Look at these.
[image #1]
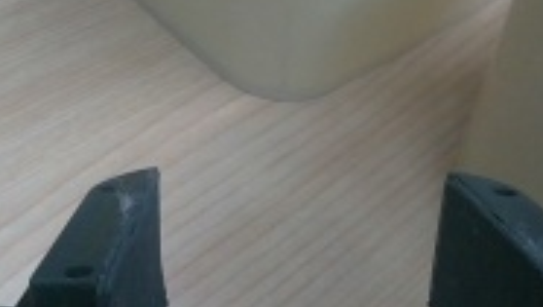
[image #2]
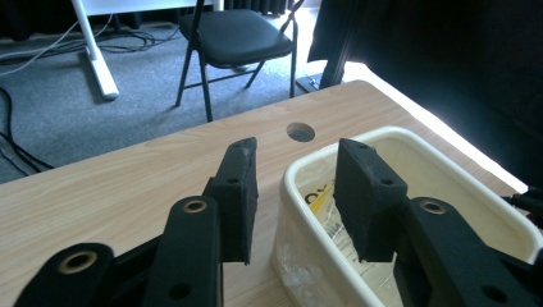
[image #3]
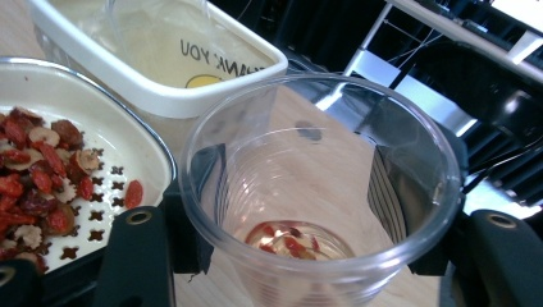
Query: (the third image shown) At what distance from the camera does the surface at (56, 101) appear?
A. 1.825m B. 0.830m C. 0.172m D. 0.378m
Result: C
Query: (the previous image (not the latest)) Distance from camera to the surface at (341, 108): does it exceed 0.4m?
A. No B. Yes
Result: B
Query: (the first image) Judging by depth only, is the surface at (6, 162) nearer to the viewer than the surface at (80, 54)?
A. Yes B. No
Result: A
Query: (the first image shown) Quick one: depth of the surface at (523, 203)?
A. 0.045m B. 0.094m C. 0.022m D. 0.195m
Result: B
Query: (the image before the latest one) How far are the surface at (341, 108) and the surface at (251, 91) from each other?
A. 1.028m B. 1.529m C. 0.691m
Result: A
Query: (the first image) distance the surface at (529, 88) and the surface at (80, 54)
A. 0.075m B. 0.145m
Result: B
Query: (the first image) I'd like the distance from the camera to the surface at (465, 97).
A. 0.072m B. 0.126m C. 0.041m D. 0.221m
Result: D
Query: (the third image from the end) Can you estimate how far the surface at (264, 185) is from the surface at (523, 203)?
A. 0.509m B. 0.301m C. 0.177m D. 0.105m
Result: D
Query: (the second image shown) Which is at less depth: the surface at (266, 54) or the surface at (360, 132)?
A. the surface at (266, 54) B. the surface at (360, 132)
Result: B
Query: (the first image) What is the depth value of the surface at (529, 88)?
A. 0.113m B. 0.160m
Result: B
